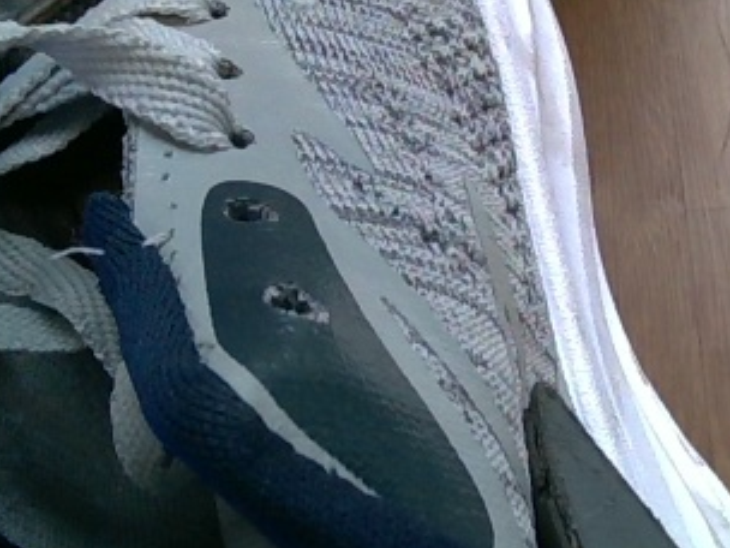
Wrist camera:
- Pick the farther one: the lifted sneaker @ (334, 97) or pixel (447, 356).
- That would be the lifted sneaker @ (334, 97).
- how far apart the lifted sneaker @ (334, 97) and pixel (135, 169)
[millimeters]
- It's about 25 millimetres.
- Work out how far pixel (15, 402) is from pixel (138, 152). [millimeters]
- Best guess: 32 millimetres.
